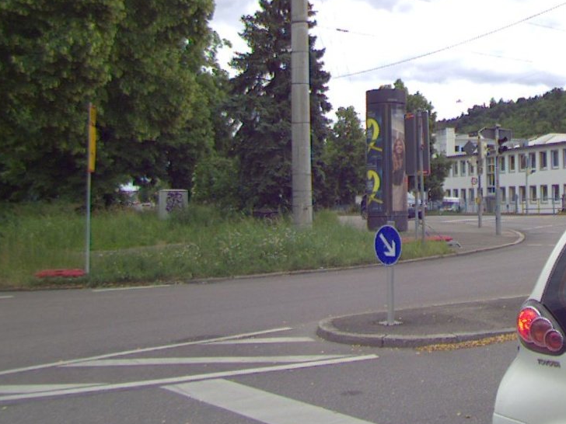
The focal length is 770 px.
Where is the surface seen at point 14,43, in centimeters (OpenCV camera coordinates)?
(-539, -336, 1678)

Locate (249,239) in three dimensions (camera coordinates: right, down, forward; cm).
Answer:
(-71, 59, 1778)

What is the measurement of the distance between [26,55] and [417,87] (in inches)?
2490

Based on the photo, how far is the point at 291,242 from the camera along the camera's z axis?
1826 cm

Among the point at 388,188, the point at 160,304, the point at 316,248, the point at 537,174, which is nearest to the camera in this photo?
the point at 160,304

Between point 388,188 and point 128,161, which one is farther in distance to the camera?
point 128,161

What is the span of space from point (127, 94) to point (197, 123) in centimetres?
1943

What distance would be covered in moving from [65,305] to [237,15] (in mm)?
23583

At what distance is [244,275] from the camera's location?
51.1 ft

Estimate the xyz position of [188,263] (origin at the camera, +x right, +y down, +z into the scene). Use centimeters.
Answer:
(-186, 100, 1636)

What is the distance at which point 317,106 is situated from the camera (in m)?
32.8

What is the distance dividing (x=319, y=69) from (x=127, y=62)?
1515cm

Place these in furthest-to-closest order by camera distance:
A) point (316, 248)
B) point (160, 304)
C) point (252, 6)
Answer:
point (252, 6)
point (316, 248)
point (160, 304)

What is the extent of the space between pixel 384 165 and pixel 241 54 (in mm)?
9090

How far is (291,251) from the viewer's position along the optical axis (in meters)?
17.0

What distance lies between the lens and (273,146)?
31.5 m

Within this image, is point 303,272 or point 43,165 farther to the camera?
point 43,165

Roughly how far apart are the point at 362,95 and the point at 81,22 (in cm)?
1227

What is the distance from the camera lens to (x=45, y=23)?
655 inches

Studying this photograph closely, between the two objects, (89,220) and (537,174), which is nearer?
(89,220)

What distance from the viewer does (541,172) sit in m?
74.0

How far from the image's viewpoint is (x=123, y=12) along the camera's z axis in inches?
752

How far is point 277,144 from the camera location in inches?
1256
